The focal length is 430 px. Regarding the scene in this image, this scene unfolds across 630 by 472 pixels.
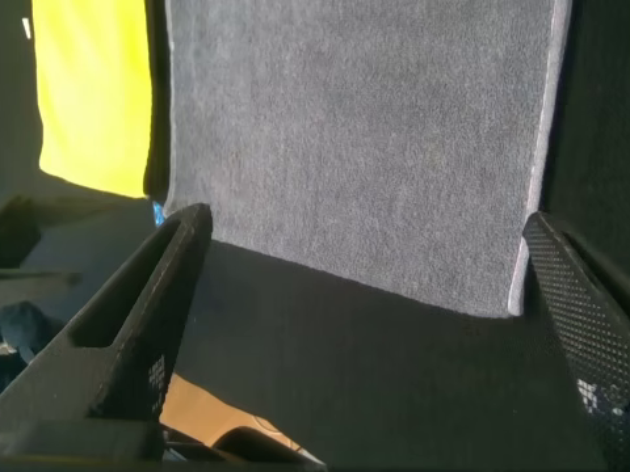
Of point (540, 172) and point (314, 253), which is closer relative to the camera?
point (540, 172)

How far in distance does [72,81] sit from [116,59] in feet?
0.35

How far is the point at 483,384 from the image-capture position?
25.0cm

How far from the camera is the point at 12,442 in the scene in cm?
6.3

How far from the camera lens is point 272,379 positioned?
14.71 inches

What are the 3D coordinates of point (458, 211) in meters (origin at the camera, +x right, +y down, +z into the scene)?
(0.083, -0.014, 0.242)

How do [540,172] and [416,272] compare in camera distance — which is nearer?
[540,172]

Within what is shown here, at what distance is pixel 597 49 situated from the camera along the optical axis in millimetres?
194

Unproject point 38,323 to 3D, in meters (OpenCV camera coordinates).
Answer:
(-0.692, 0.219, 1.086)

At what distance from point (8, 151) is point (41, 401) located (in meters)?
0.82

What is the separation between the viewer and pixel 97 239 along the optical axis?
56.4 centimetres

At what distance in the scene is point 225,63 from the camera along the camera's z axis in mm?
346

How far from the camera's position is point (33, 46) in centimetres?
59.8

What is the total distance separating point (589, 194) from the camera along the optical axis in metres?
0.20

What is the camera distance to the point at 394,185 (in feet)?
0.87

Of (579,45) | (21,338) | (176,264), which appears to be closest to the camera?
(176,264)

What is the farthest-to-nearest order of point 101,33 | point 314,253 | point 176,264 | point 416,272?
1. point 101,33
2. point 314,253
3. point 416,272
4. point 176,264

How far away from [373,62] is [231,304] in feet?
0.81

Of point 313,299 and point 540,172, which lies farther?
point 313,299

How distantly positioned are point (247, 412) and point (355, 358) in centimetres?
15.5

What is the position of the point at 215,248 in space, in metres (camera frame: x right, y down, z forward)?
(-0.092, 0.012, 0.402)

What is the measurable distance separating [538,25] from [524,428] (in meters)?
0.22

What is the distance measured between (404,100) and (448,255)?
96 mm
